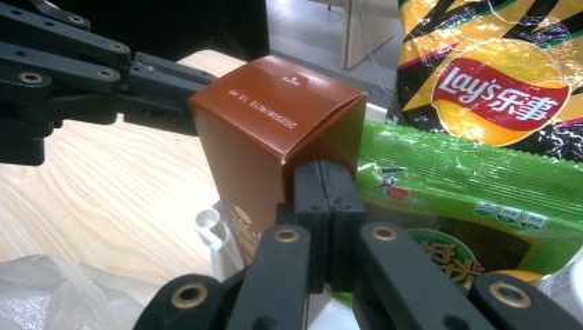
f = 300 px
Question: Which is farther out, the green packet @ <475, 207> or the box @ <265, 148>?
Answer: Farther: the green packet

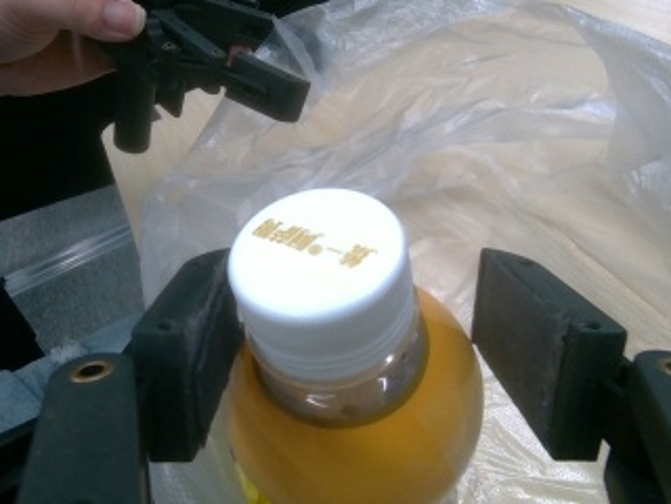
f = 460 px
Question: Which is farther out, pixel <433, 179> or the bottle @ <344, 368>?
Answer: Farther: pixel <433, 179>

